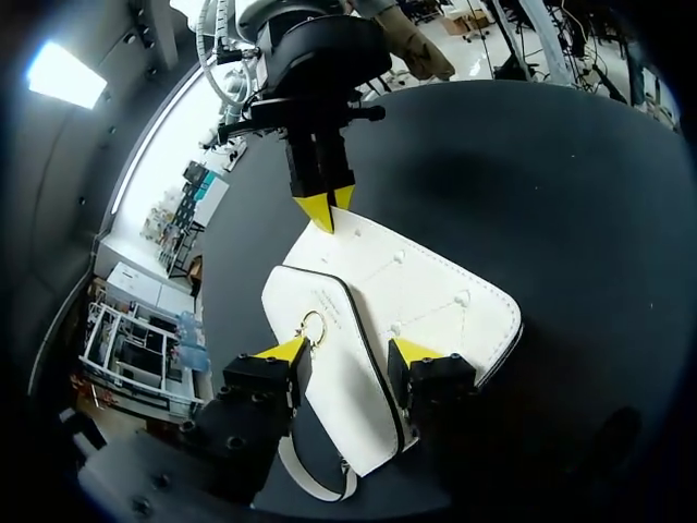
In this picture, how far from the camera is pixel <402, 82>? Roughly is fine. 207 cm.
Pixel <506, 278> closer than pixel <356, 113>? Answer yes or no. Yes.
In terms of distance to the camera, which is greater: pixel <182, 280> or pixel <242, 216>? Pixel <182, 280>.
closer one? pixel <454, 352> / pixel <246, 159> Pixel <454, 352>.
